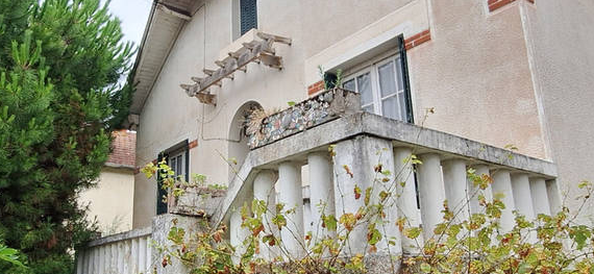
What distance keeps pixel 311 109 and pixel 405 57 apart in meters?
2.81

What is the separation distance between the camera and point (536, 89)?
4397 mm

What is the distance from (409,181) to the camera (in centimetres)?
274

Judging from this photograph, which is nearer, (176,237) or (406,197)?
(406,197)

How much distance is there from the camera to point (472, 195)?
10.5 feet

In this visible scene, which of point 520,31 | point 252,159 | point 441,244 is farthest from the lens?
point 520,31

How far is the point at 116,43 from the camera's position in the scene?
8.24 metres

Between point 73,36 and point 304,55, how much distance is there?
3388 mm

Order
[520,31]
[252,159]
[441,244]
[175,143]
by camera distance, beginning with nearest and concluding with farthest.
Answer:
[441,244], [252,159], [520,31], [175,143]

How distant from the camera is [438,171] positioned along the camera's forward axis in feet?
9.70

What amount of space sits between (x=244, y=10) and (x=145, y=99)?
10.4ft

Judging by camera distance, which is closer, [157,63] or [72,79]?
[72,79]

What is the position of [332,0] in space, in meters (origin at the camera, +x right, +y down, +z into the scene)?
(0.42, -1.66, 6.43)

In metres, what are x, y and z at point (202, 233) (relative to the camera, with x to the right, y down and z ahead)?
(-0.63, 0.63, 3.42)

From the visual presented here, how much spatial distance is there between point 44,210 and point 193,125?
9.19 feet

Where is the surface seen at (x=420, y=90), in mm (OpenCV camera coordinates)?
(1193, -460, 5247)

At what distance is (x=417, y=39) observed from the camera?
5.36 m

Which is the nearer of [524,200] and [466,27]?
[524,200]

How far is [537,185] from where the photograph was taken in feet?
12.7

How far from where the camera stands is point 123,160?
14132 mm

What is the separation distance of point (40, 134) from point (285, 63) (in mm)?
3164

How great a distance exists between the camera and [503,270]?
2.84 m

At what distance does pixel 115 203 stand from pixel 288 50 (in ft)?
31.3
